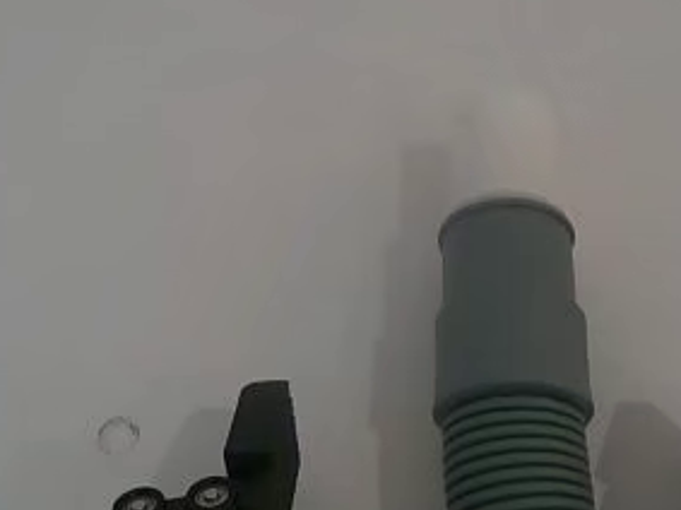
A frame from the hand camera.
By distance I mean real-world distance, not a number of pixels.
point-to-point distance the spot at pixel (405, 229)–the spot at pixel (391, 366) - 3.7cm.
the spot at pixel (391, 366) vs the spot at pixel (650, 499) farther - The spot at pixel (391, 366).
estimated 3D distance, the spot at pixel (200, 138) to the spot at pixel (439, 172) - 6.3cm.
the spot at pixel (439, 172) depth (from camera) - 24.0cm.
